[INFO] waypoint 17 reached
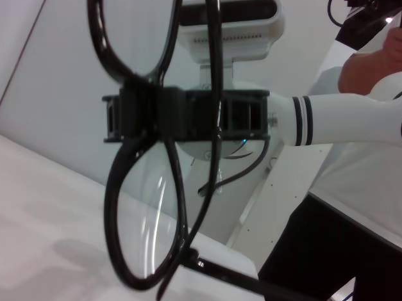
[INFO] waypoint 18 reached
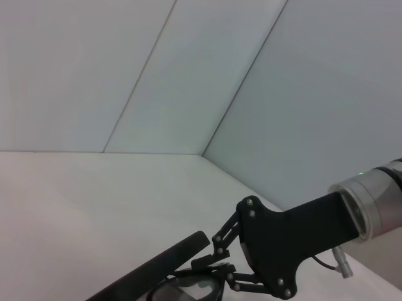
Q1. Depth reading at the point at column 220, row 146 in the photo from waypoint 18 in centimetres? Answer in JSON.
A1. {"result_cm": 100.3}

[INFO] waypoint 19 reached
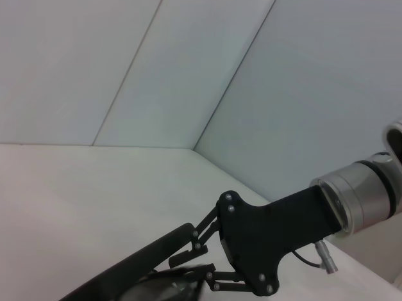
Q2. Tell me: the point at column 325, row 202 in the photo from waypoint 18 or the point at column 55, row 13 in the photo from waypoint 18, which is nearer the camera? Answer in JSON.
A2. {"result": "point at column 325, row 202 in the photo from waypoint 18"}

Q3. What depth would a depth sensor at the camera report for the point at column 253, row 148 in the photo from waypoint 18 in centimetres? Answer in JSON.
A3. {"result_cm": 96.8}

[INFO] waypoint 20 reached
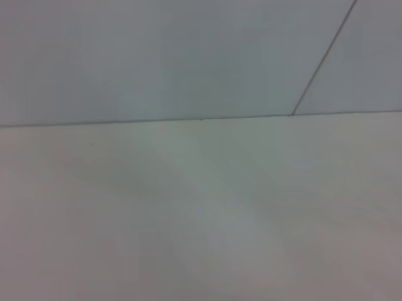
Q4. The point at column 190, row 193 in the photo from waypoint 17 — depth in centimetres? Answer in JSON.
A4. {"result_cm": 80.9}

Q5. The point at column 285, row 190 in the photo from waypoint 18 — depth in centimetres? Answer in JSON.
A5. {"result_cm": 93.5}

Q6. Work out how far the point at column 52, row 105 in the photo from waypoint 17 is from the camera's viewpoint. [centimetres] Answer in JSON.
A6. {"result_cm": 77.6}

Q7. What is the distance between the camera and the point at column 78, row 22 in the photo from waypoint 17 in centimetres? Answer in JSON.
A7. {"result_cm": 75.8}

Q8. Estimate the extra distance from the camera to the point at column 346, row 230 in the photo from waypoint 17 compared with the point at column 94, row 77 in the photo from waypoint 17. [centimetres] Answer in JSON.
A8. {"result_cm": 11.8}

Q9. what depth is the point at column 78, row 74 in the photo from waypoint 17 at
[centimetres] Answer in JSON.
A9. {"result_cm": 76.9}

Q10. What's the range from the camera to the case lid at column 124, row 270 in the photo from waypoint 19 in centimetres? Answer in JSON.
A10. {"result_cm": 25.1}

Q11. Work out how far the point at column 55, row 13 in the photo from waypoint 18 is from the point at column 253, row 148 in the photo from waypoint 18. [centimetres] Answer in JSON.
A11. {"result_cm": 61.6}

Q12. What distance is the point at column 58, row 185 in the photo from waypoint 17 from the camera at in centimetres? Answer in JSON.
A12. {"result_cm": 66.6}

